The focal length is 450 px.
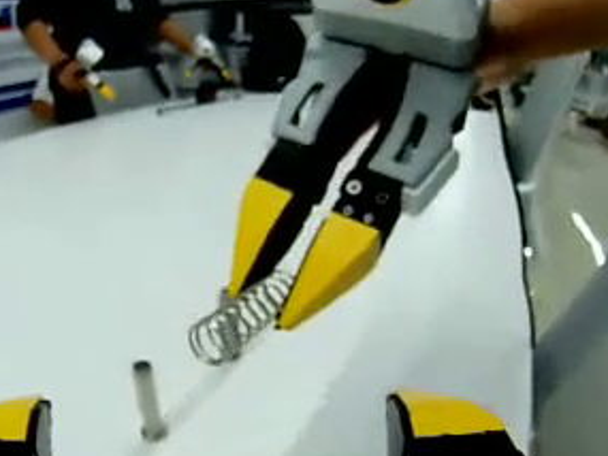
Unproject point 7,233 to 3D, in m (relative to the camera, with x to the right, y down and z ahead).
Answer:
(-0.376, 0.013, 0.490)

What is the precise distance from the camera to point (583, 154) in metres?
3.928

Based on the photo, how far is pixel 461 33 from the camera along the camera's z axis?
162mm

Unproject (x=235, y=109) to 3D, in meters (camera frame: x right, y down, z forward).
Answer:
(-0.207, -0.368, 1.362)

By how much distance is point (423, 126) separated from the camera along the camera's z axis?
0.180m

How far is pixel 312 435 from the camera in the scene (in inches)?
10.36

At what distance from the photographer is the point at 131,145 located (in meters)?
0.920

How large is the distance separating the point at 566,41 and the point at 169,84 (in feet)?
5.292

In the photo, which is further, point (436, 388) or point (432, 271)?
point (432, 271)

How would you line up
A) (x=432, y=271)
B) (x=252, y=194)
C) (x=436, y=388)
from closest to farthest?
1. (x=252, y=194)
2. (x=436, y=388)
3. (x=432, y=271)

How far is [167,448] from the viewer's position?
0.241 metres

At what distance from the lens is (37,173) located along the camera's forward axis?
72.6 cm

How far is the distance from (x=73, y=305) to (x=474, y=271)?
0.399 metres

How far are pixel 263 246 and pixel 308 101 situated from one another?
69mm

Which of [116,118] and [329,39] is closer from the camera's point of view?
[329,39]

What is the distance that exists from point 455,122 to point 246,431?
0.696ft

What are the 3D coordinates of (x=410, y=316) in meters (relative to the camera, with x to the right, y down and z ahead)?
(0.095, 0.077, 0.385)

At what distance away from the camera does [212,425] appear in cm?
26.4

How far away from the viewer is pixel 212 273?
0.441 meters

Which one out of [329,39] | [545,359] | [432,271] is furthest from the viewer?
[432,271]

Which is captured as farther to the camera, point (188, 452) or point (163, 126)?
point (163, 126)

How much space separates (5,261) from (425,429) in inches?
19.24

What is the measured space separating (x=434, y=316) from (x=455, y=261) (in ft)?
0.385
